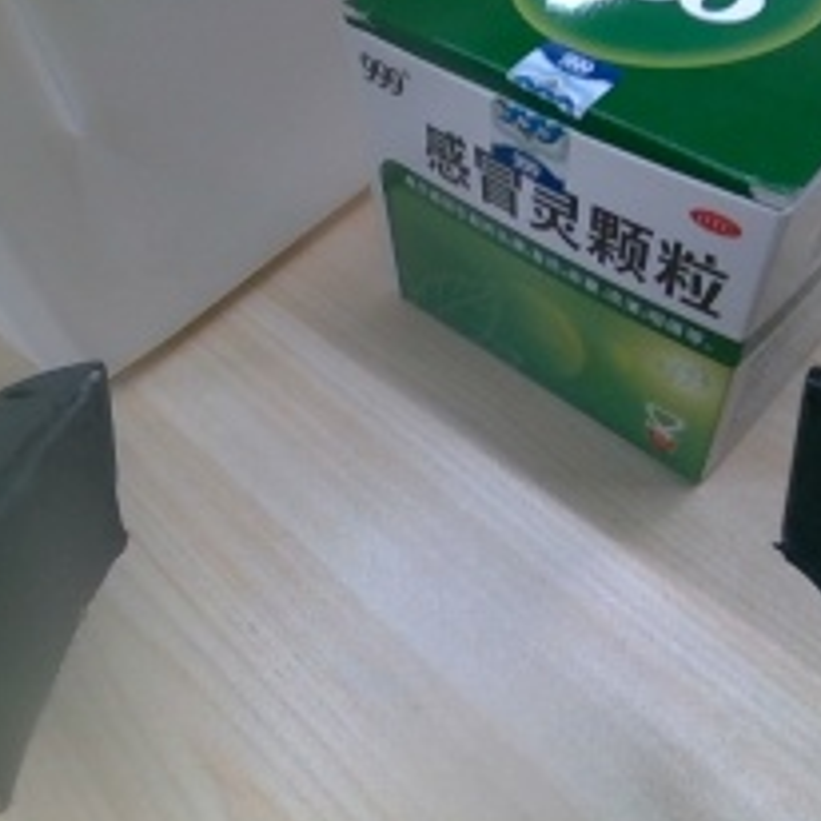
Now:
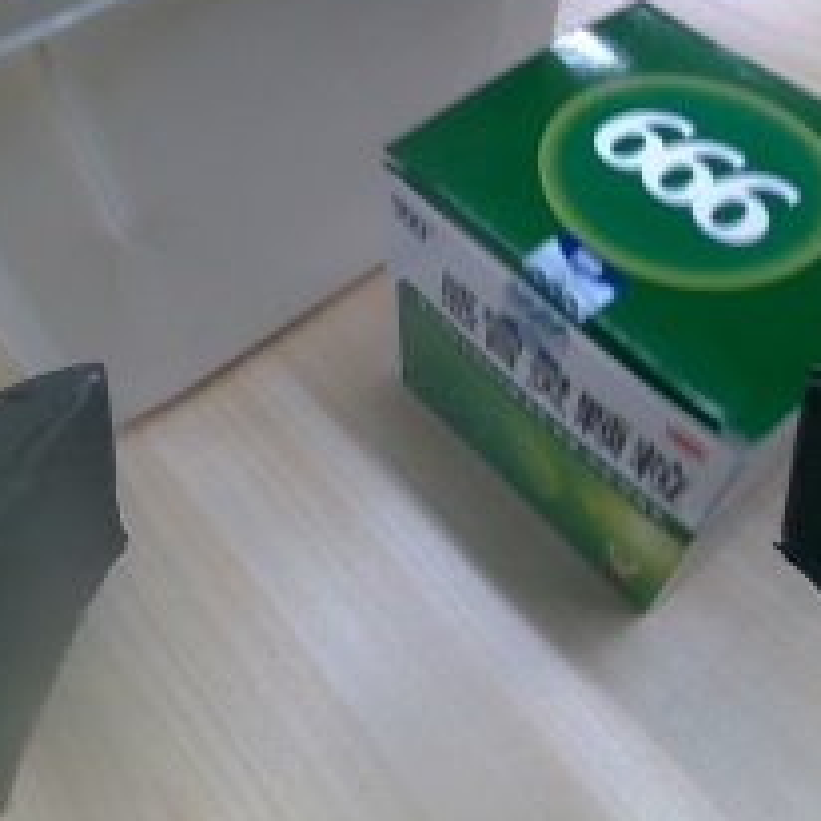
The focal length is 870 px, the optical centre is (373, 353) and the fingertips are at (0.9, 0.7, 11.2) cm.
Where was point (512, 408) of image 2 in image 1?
[520, 268]
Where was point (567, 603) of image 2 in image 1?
[613, 489]
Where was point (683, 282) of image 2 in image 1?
[681, 63]
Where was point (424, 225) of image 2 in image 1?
[398, 75]
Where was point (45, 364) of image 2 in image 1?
[31, 330]
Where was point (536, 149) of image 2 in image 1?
out of view
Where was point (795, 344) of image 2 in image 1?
[813, 100]
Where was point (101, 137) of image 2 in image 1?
[41, 6]
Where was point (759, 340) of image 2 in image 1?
[773, 103]
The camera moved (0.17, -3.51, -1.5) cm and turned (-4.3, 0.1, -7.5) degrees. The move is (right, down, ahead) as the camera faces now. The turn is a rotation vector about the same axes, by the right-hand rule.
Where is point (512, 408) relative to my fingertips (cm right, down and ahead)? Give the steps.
Match in image 1: (520, 268)
Lens distortion: small
With the camera's turn undone = (520, 268) rotated by (4.3, -0.1, 7.5) degrees = (534, 222)
Shift in y = 222 - 408 = -186 px
Pixels from centre = 222 - 353 = -131 px
Depth = (focal length * move down - pixels from centre * move ahead) / shift = (870 * (-3.51) - (-131) * (-1.5)) / (-186) = (-3053.7 - 196.5) / (-186) = -3250.2 / (-186) = 17.5 cm
Right of the camera = (x - centre x) * depth / focal length = (512 - 373) * 17.5 / 870 = 2.8 cm
Down from the camera = (y - centre y) * depth / focal length = (408 - 353) * 17.5 / 870 = 1.1 cm
From the fingertips = (right, down, depth) - fingertips = (2.8, 1.1, 17.5) - (0.9, 0.7, 11.2) = (1.9, 0.4, 6.3) cm
Between the fingers? no
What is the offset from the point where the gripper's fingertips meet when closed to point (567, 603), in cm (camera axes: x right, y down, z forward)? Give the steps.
Match in image 1: (613, 489)
Lens distortion: small
With the camera's turn undone = (613, 489) rotated by (4.3, -0.1, 7.5) degrees = (594, 453)
Shift in y = 453 - 603 = -150 px
Pixels from centre = 453 - 353 = 100 px
Depth = (focal length * move down - pixels from centre * move ahead) / shift = (870 * (-3.51) - 100 * (-1.5)) / (-150) = (-3053.7 - (-150)) / (-150) = -2903.7 / (-150) = 19.4 cm
Right of the camera = (x - centre x) * depth / focal length = (567 - 373) * 19.4 / 870 = 4.3 cm
Down from the camera = (y - centre y) * depth / focal length = (603 - 353) * 19.4 / 870 = 5.6 cm
From the fingertips = (right, down, depth) - fingertips = (4.3, 5.6, 19.4) - (0.9, 0.7, 11.2) = (3.4, 4.9, 8.2) cm
Between the fingers? no
